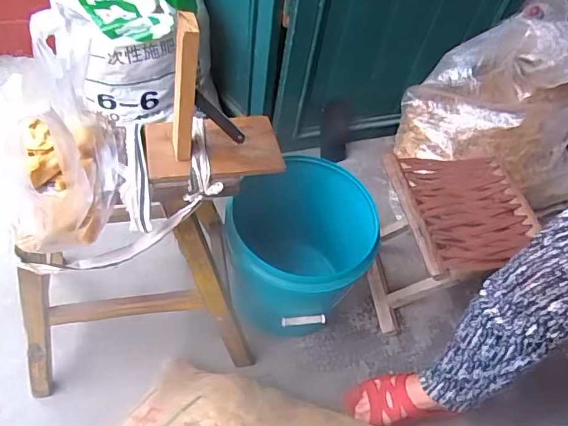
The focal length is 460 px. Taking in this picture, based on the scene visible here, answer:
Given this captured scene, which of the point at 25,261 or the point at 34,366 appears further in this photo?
the point at 34,366

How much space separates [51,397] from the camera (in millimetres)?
798

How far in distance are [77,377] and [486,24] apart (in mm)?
1178

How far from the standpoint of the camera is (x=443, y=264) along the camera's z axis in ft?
2.539

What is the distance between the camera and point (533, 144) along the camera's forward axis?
3.564 ft

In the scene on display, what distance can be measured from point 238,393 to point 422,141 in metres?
0.743

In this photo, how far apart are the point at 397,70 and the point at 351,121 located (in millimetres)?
165

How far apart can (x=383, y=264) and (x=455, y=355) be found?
1.175 feet

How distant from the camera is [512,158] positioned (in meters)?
1.091

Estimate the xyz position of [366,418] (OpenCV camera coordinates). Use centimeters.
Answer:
(14.3, 35.9, 81.8)

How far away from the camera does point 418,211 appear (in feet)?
2.754

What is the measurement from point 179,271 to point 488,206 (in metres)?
0.615

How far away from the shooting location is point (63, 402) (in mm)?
799

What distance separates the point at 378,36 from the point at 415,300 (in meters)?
0.592

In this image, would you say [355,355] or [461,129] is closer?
[355,355]

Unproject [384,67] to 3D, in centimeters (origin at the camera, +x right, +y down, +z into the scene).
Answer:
(24.1, -35.2, 112.4)

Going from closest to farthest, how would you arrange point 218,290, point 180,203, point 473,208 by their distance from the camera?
point 180,203 < point 218,290 < point 473,208

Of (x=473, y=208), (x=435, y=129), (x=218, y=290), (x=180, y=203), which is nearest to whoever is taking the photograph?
(x=180, y=203)

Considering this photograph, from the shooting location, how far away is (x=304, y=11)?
36.30 inches

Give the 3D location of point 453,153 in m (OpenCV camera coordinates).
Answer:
(0.391, -0.137, 1.085)

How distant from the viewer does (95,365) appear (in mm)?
841

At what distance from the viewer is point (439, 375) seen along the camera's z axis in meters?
0.765
